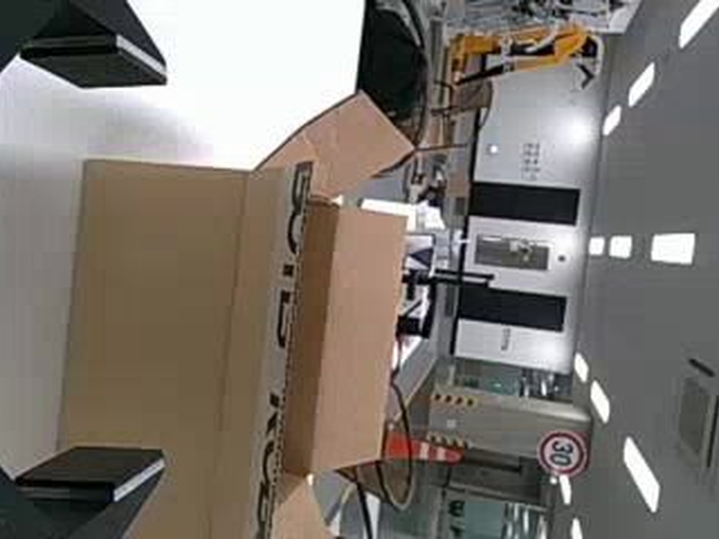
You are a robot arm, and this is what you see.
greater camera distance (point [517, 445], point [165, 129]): point [517, 445]
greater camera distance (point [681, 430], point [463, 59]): point [463, 59]
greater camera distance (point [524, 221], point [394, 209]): point [524, 221]
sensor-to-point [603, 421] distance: 6.70 m
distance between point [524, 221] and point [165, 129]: 9.59 m
